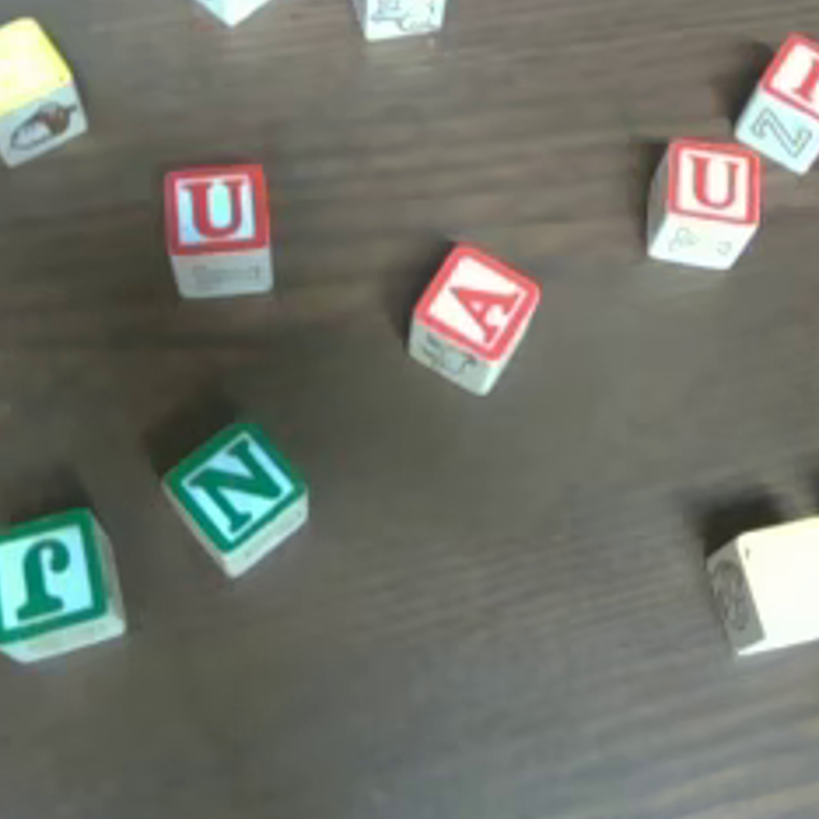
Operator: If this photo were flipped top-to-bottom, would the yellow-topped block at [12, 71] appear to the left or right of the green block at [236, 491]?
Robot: Left
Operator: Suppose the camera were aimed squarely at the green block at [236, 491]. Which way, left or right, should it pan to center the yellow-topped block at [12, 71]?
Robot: Left
